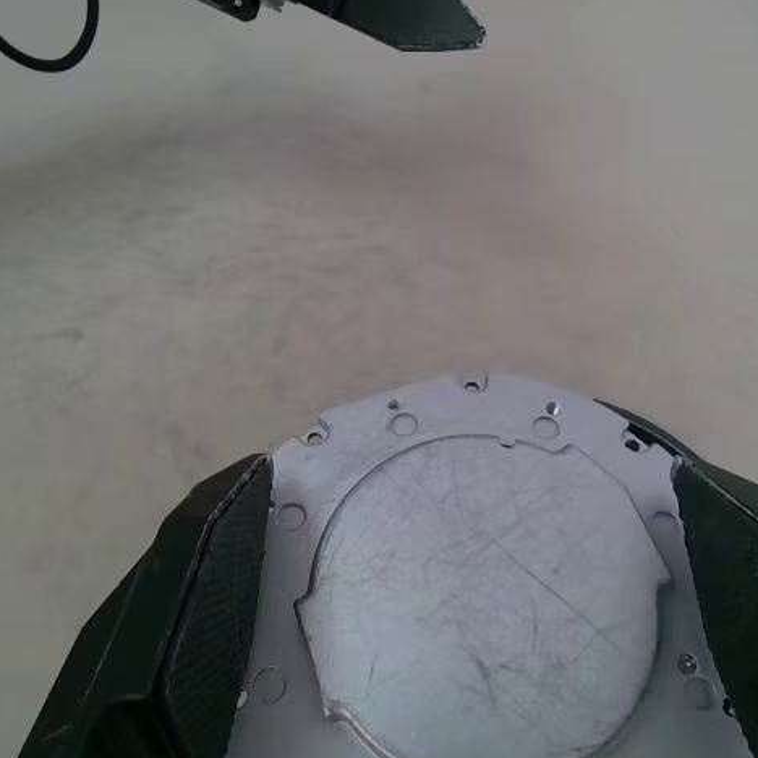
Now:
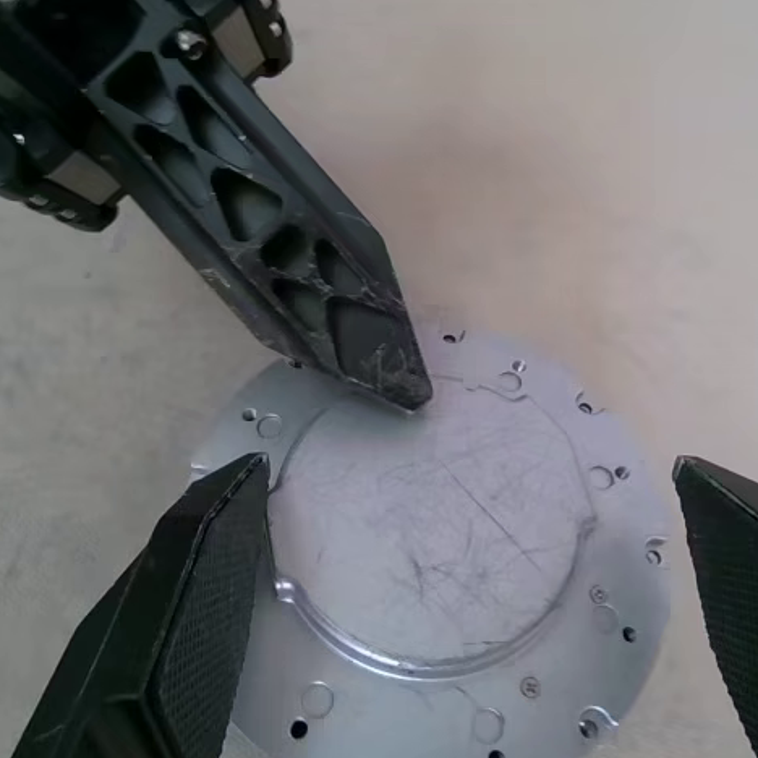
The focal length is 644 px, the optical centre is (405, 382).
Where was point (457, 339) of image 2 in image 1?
moved
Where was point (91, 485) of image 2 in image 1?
hidden
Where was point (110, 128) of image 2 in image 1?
moved
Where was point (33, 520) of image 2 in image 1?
hidden
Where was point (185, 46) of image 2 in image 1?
moved
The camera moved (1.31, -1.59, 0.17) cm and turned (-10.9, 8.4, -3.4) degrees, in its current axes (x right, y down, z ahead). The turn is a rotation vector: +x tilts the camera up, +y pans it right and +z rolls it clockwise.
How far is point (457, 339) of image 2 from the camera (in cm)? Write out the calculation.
Same point in image 1: it moved, so can't triangulate
Estimated depth ≈ 12.5 cm
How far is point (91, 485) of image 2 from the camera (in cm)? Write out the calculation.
Same point in image 1: hidden, so can't triangulate
Estimated depth ≈ 12.9 cm
